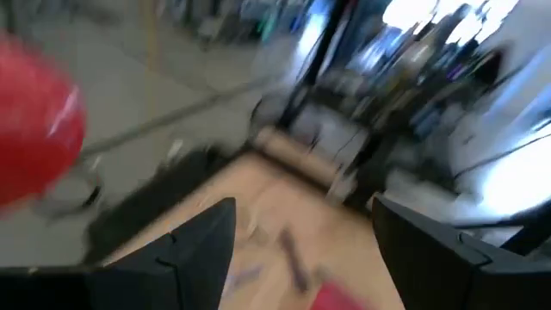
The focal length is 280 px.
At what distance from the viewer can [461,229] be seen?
678mm

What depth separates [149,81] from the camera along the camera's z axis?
2694 mm

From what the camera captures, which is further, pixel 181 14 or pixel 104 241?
pixel 181 14

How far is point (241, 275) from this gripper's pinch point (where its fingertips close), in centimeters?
49.1

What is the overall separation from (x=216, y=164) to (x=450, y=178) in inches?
32.64

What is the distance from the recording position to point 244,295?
51.5 cm

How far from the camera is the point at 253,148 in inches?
34.28

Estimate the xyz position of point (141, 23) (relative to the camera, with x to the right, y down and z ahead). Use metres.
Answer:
(-1.910, -1.877, 3.861)

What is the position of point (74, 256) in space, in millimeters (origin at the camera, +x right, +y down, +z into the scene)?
(-936, 452, 1266)

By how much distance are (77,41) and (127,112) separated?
54.73 inches

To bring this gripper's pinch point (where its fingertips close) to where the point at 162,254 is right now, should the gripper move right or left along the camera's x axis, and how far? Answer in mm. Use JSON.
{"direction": "left", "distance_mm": 37}

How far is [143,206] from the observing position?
2.204 ft

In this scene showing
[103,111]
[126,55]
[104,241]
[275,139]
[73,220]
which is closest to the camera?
[104,241]

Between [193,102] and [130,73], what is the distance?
0.703m

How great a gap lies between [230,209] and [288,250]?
22.32 inches

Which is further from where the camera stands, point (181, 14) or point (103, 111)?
point (181, 14)

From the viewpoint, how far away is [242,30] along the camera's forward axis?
14.910 ft

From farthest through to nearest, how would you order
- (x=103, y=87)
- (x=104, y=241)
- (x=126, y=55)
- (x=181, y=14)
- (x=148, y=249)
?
(x=181, y=14), (x=126, y=55), (x=103, y=87), (x=104, y=241), (x=148, y=249)

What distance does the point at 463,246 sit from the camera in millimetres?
67

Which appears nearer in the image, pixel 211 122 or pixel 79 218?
pixel 79 218

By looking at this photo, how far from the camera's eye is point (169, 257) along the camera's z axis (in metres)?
0.062

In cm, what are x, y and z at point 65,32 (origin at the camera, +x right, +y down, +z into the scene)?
(-227.4, -134.5, 295.0)

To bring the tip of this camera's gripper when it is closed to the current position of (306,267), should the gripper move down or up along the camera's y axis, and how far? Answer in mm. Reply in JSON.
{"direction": "down", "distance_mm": 220}

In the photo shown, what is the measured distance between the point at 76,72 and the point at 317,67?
7.836 ft

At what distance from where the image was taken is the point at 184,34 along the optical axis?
13.467ft

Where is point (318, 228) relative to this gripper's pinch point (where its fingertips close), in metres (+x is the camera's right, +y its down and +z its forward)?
(0.094, 0.162, 0.602)

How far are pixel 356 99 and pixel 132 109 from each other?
1.904 m
